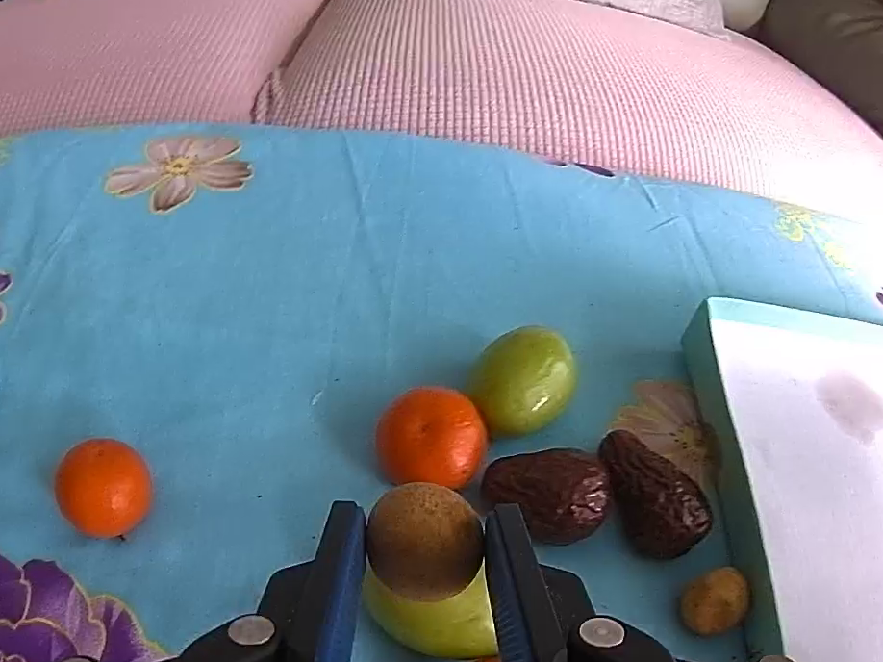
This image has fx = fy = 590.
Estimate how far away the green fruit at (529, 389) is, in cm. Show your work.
Real size ~ 3.7 cm
Edge pixels: (499, 337), (548, 422)
Size in the image = sqrt((548 - 499)**2 + (422 - 337)**2) = 98 px
Distance from the camera = focal length * real size / size in the image = 590 * 3.7 / 98 = 22.3 cm
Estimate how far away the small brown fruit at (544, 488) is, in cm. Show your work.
Real size ~ 3.3 cm
Edge pixels: (539, 451), (554, 544)
Size in the image = sqrt((554 - 539)**2 + (544 - 451)**2) = 94 px
Distance from the camera = focal length * real size / size in the image = 590 * 3.3 / 94 = 20.7 cm
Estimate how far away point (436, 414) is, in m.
0.202
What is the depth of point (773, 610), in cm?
16.0
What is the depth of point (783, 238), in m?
0.349
